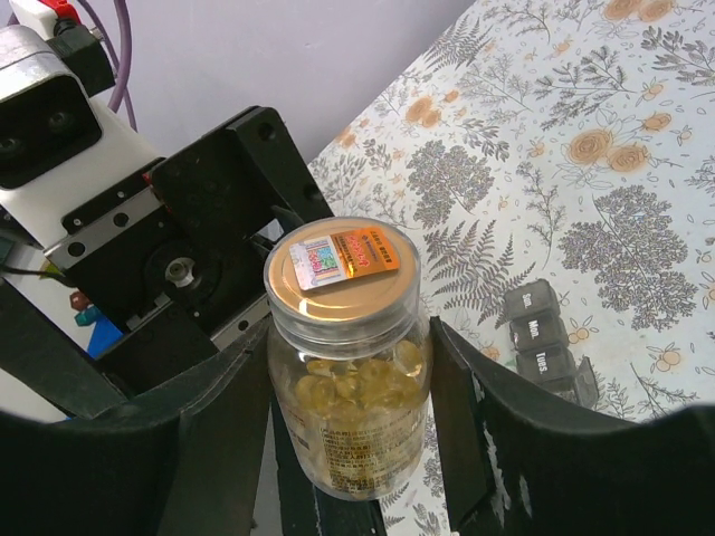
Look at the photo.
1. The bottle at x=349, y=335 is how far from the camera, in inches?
Around 4.0 inches
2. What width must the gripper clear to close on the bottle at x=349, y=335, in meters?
Around 0.047 meters
